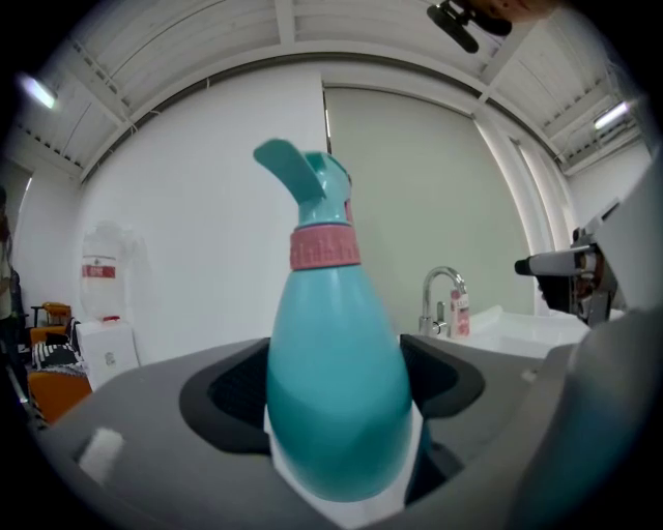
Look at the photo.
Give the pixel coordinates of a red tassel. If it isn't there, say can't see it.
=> can't see it
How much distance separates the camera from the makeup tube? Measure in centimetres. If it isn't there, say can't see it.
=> can't see it
what depth is the point at column 402, row 212 at
Measure in centimetres.
=> Looking through the camera, the point at column 402, row 212 is about 71 cm away.
